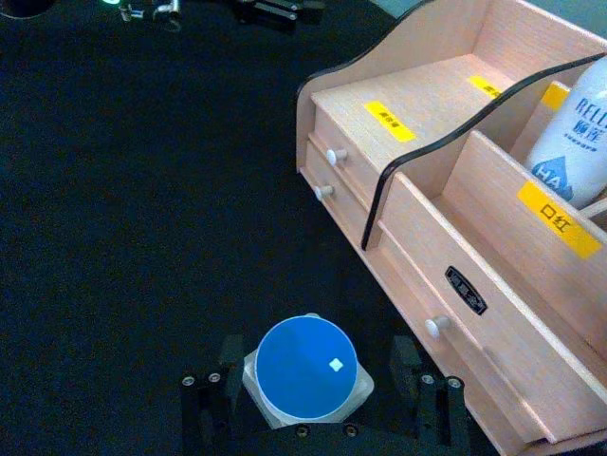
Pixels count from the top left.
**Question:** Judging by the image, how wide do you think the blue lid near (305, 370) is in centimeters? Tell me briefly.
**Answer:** Somewhere near 5.2 cm.

